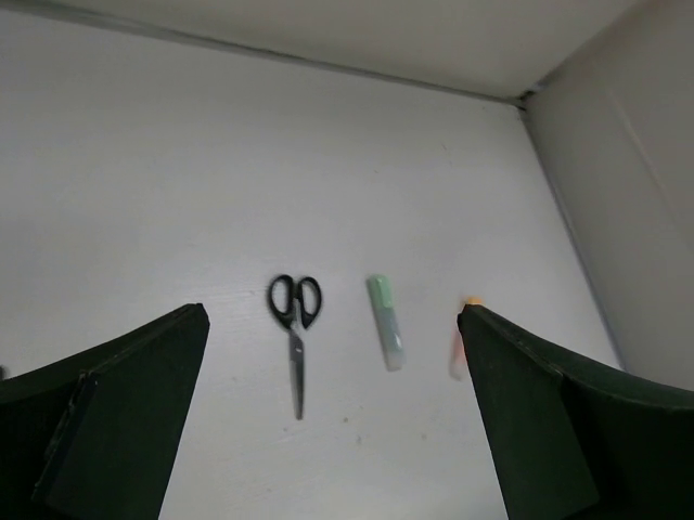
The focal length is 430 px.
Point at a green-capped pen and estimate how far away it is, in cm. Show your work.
Location: (387, 337)
Opposite edges: (375, 274), (398, 370)
Size in pixels = sqrt((398 - 375)^2 + (370 - 274)^2) = 99 px
Actual size ≈ 12.2 cm
Distance from the camera = focal length * actual size / size in pixels = 430 * 12.2 / 99 = 53.0 cm
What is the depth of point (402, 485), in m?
0.475
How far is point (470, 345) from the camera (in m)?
0.141
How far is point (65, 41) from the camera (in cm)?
45.6
